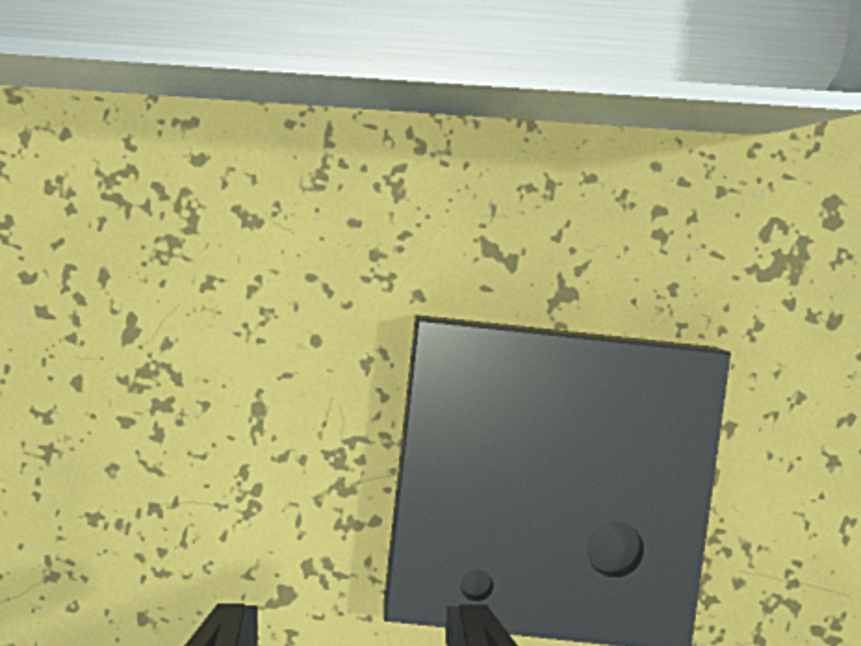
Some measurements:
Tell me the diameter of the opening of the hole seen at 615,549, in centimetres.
1 centimetre
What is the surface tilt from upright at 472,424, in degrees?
90°
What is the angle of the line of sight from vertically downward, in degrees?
8°
